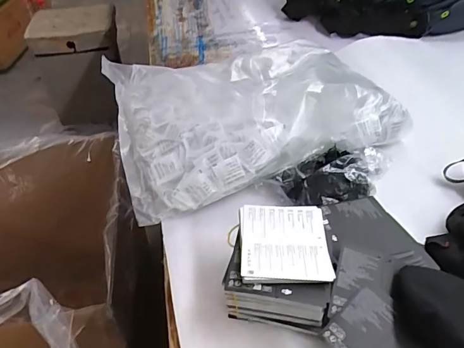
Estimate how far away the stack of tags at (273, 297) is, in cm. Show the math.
Edges: (281, 206), (281, 324)
Physical span ≈ 13.1 cm
Span in the image = 324 − 206 = 118 px
Focal length ≈ 400 px
Depth = focal length × physical span ÷ span in the image = 400 × 13.1 ÷ 118 = 44.4 cm
